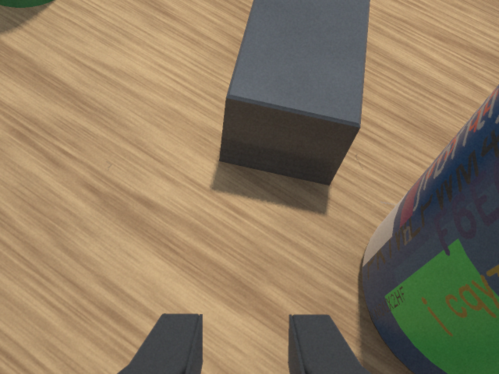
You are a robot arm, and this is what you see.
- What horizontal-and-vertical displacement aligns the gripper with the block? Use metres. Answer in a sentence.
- Before approaching the block, the arm must first move 0.018 m right and 0.058 m up.
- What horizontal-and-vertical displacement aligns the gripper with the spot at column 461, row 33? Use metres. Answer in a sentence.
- Before approaching the spot at column 461, row 33, the arm must first move 0.118 m right and 0.093 m up.
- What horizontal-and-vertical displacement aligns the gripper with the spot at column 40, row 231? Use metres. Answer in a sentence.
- Before approaching the spot at column 40, row 231, the arm must first move 0.075 m left and 0.006 m up.
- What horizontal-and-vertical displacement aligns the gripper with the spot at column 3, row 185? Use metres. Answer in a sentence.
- Before approaching the spot at column 3, row 185, the arm must first move 0.093 m left and 0.022 m up.
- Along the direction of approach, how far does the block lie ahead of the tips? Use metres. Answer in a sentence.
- Moving straight along its axis, the tool tip reaches the level of the block after 0.071 m.
